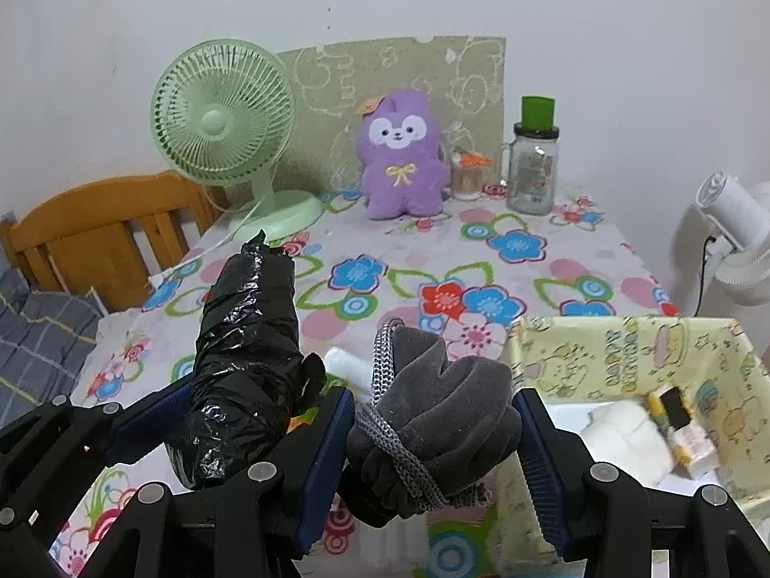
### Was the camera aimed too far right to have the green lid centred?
No.

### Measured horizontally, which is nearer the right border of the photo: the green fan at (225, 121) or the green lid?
The green lid.

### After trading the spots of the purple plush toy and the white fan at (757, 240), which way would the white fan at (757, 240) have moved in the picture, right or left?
Left.

